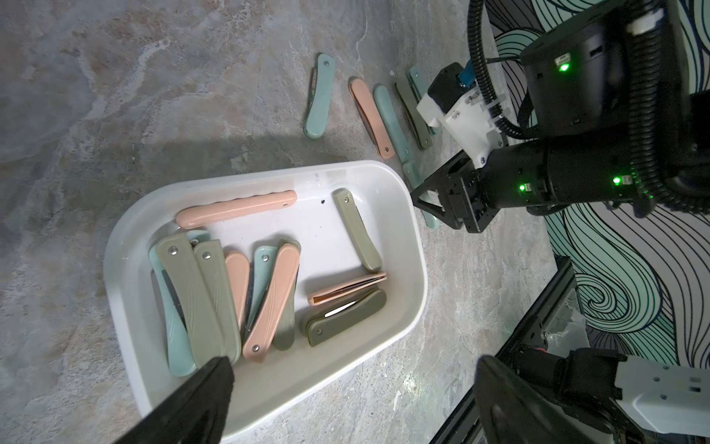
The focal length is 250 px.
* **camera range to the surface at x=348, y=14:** 32.4 cm
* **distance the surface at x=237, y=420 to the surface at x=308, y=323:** 9.1 cm
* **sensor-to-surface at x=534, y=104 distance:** 19.2 cm
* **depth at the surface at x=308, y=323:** 25.0 cm
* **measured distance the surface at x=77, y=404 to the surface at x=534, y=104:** 39.2 cm
